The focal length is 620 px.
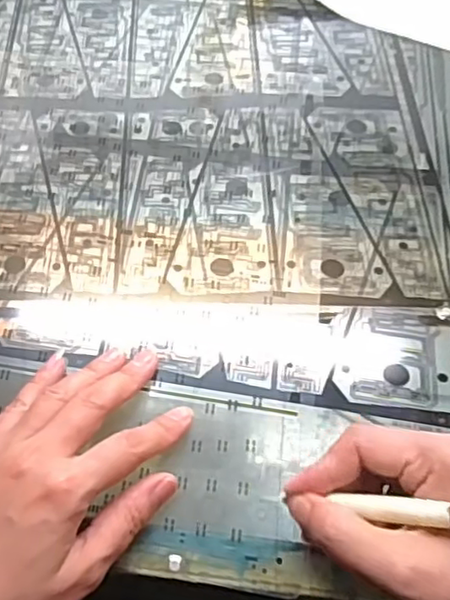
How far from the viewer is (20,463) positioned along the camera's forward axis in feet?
0.93

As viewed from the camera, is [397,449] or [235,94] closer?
[397,449]

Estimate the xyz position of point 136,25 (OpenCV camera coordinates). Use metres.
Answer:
(-0.073, -0.227, 0.497)

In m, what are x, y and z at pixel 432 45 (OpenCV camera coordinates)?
(0.158, -0.200, 0.508)

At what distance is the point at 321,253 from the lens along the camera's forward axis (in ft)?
1.30

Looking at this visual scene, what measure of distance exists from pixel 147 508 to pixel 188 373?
0.08 metres

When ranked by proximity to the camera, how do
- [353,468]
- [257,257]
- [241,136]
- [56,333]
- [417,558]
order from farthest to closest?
[241,136]
[257,257]
[56,333]
[353,468]
[417,558]

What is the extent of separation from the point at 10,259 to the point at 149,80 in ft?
0.61

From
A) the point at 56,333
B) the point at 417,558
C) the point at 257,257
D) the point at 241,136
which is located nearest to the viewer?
the point at 417,558

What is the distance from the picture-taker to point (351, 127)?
456 millimetres

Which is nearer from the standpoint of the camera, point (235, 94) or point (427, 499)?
point (427, 499)

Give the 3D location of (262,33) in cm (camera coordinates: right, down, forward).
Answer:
(2.9, -21.4, 50.0)

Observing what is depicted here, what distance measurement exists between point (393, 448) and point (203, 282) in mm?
145

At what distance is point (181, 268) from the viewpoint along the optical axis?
1.262 feet

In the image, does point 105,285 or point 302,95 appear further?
point 302,95

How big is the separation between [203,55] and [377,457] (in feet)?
1.10

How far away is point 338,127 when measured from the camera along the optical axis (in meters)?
0.45

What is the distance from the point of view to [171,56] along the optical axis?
48.1cm

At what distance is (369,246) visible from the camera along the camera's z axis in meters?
0.40

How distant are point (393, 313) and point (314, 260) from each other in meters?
0.05

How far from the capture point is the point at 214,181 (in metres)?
0.42

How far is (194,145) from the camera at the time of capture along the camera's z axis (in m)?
0.44

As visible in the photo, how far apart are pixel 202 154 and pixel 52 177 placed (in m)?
0.10
